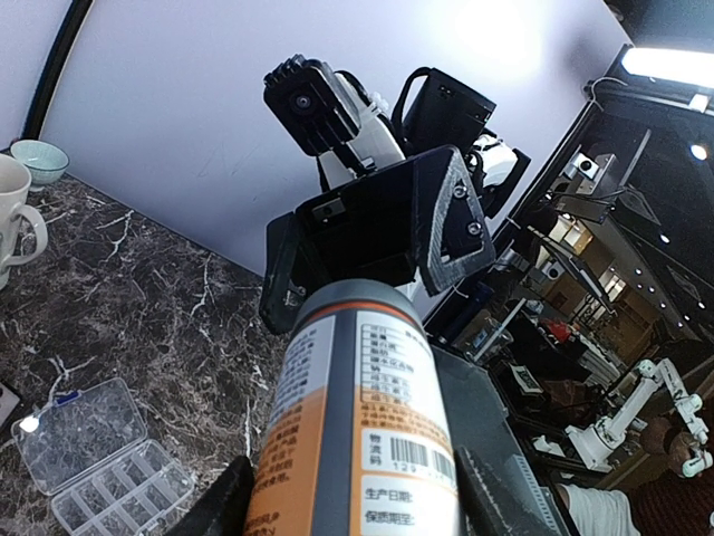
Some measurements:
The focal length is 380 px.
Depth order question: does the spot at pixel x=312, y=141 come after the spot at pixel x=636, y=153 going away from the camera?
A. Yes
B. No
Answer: B
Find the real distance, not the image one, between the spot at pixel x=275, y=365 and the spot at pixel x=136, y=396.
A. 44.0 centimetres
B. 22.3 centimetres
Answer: B
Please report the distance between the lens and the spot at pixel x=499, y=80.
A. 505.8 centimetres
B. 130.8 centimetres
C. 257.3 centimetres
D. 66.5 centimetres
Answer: D
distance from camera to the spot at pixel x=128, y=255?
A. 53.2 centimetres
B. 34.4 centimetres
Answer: A
